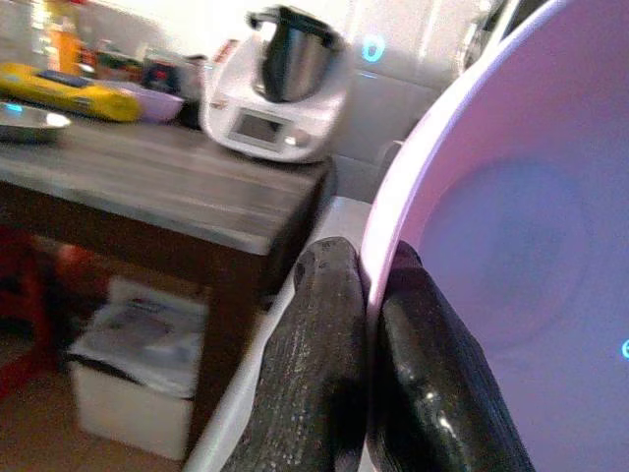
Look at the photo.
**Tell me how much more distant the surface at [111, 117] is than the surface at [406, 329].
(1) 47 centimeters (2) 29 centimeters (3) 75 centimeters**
3

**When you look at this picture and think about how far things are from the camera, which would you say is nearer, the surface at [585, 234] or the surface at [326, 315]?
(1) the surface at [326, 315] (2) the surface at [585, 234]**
1

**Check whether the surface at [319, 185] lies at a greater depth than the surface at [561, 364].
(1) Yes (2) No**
1

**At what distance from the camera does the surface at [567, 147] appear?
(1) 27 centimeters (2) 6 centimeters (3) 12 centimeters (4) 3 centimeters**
3

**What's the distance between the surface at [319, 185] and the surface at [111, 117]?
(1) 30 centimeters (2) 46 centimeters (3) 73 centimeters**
2

